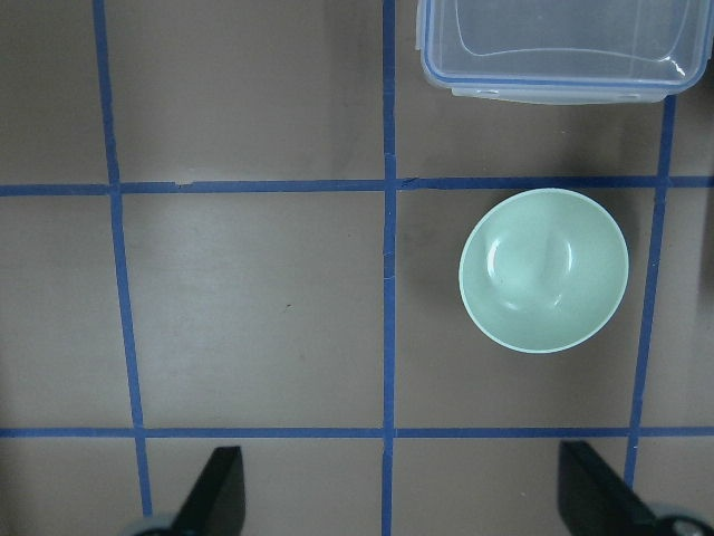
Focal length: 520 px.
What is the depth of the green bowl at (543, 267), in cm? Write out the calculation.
Physical size ≈ 13.4 cm
Edge pixels: (459, 270), (627, 270)
Size in the image = 627 - 459 = 168 px
Depth = focal length × physical size / size in the image = 520 × 13.4 / 168 = 41.5 cm
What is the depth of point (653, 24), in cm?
37.6
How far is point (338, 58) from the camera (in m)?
0.43
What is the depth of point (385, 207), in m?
0.46
